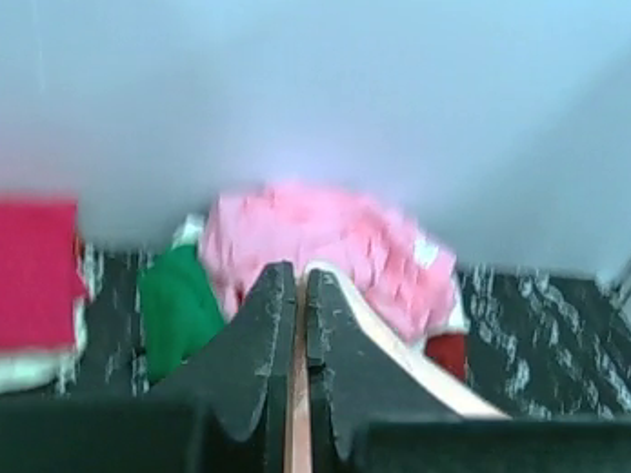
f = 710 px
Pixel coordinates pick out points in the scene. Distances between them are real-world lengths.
Question: Say how far the spot at pixel x=395, y=246 is from the spot at pixel x=533, y=373.
Answer: Approximately 275 mm.

Question: Does the camera see the spot at pixel x=431, y=191 from a shorter distance than the spot at pixel x=251, y=321? True or false?
Answer: False.

Question: what depth is the spot at pixel x=617, y=352 at
Answer: Approximately 1092 mm.

Question: Tell me the distance from the viewpoint to the spot at pixel x=395, y=246.
Answer: Approximately 942 mm.

